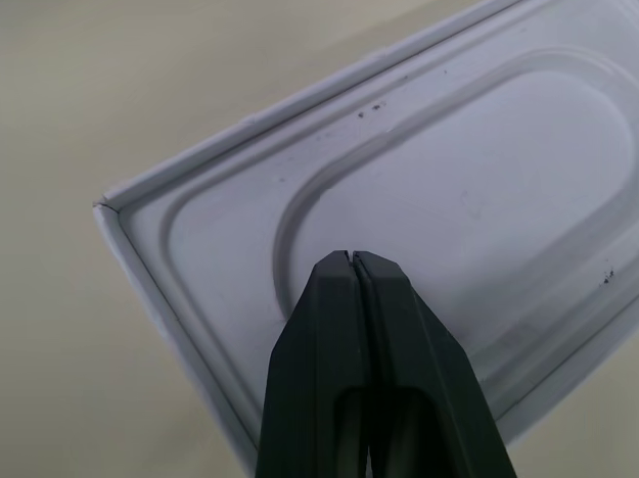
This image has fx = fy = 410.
Question: Where along the depth axis is the spot at <495, 285>, counting from the camera? A rough figure will do. Say it as you would aloud.
Answer: Ten centimetres.

Question: Straight-line distance, the spot at <210, 391> to the spot at <505, 295>? A rough figure will do. Say it as you would aloud.
Answer: Eight centimetres.

Question: Need to know if the spot at <210, 391> is further from the camera than the spot at <474, 81>. (Y/N)
Answer: N.

Question: The spot at <505, 295> or the spot at <611, 100>, farther from camera?
Answer: The spot at <611, 100>.

Question: What's the distance from my viewpoint to the spot at <562, 226>? A rough figure will do. Say it as you would aloud.
Answer: Eleven centimetres.

